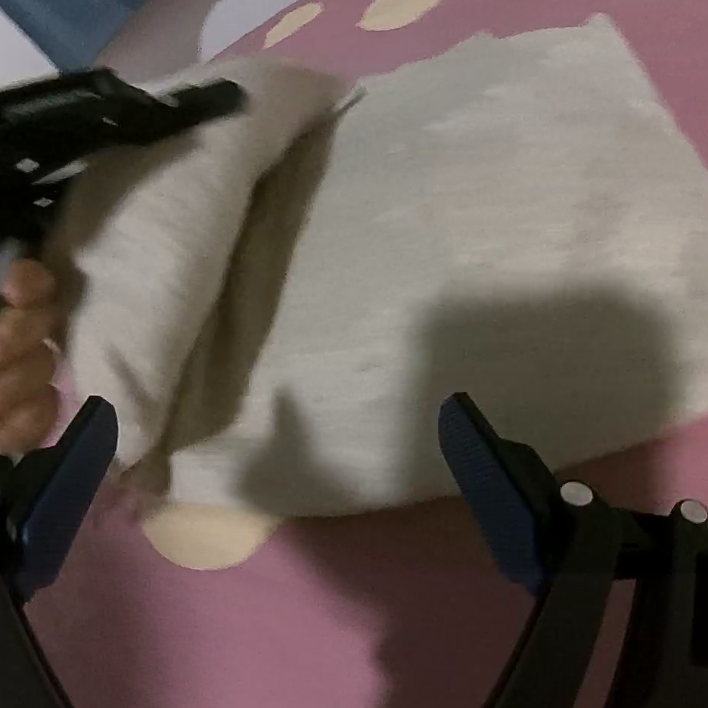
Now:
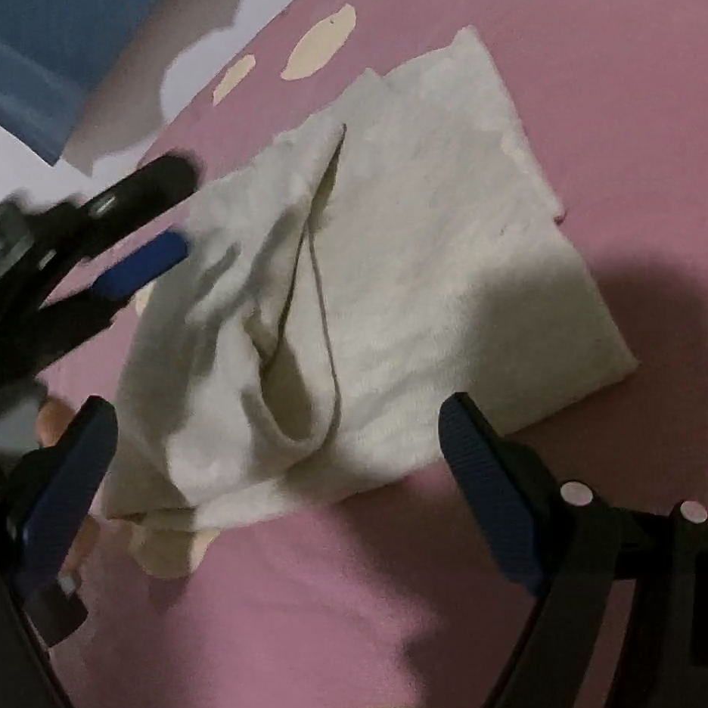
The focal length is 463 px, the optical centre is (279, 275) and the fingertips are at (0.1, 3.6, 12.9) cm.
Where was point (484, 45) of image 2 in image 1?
[622, 35]
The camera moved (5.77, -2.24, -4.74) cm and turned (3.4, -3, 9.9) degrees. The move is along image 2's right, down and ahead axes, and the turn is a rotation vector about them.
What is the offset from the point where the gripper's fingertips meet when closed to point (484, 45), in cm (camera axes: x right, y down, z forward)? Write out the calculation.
In image 1: (622, 35)
Lens distortion: too large to triangulate
Depth by eye ≈ 22.8 cm
Right of the camera ≈ 12.0 cm
Down from the camera ≈ -13.5 cm
Offset = (right, down, depth) − fingertips = (12.0, -13.5, 22.8) − (0.1, 3.6, 12.9) = (11.9, -17.1, 9.9) cm
If I closed now, would that point be between the fingertips? no
